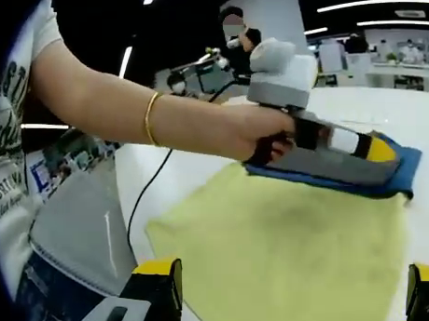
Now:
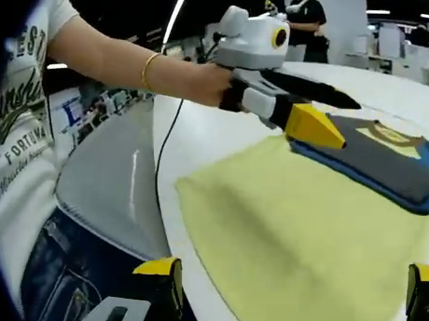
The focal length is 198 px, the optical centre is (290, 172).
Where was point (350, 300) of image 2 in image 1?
[339, 297]
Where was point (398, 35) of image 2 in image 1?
[338, 49]
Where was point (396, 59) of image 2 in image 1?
[340, 71]
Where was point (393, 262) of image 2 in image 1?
[371, 249]
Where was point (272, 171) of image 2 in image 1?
[234, 197]
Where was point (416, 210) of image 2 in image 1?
[381, 195]
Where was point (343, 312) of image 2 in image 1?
[335, 310]
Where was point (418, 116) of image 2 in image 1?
[367, 115]
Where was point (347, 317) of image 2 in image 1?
[341, 315]
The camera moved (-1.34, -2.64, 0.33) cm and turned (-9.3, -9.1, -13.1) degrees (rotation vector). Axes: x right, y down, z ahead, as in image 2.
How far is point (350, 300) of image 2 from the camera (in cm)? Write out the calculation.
Same point in image 1: (339, 297)
Lens distortion: too large to triangulate
Depth by eye ~ 15.5 cm
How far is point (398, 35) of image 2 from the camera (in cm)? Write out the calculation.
Same point in image 1: (338, 49)
Lens distortion: too large to triangulate
Depth by eye ~ 168.9 cm
